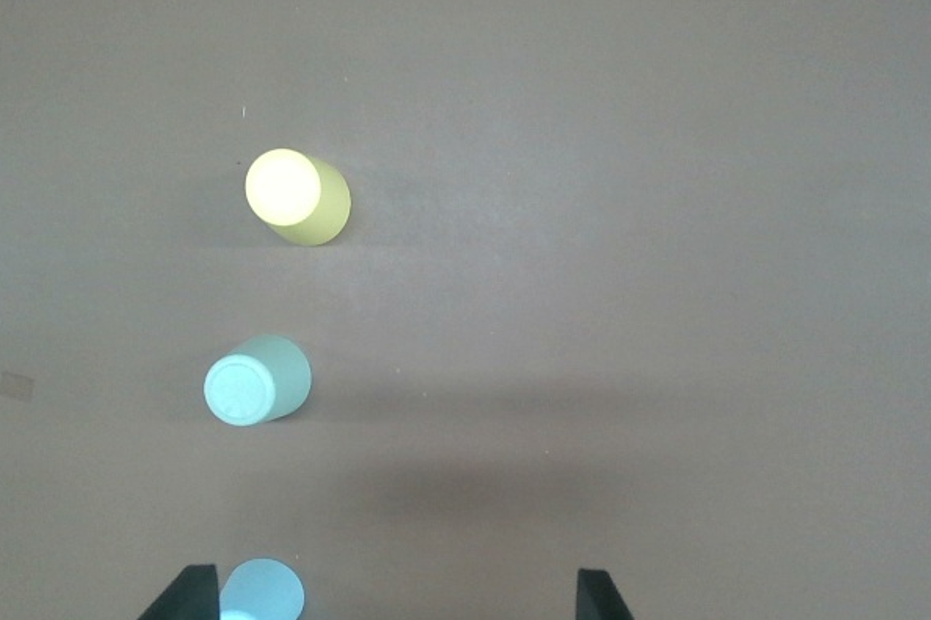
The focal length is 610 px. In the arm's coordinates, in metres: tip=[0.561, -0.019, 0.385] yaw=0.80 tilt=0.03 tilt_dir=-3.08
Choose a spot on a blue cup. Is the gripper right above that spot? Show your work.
Blue cup: pixel (254, 614)
Spot straight below the gripper: (439, 388)
Offset right in the image ≈ -0.153 m
Offset up in the image ≈ -0.180 m
Image right, in the arm's axes = (cos(yaw), sin(yaw)) = (cos(0.80), sin(0.80)) = (0.697, 0.717)
Image up, in the arm's axes = (-sin(yaw), cos(yaw)) = (-0.717, 0.697)
Move = offset right × image right + offset up × image up = -0.153 × (0.697, 0.717) + (-0.180) × (-0.717, 0.697) = (0.022, -0.235) m
Goal = tip + move = (0.561, -0.019) + (0.022, -0.235) = (0.583, -0.254) m
Distance to move = √(0.022² + (-0.235)²) = 0.236 m
Lined up (within 0.02 m)? 0.236 ≥ 0.02, so no
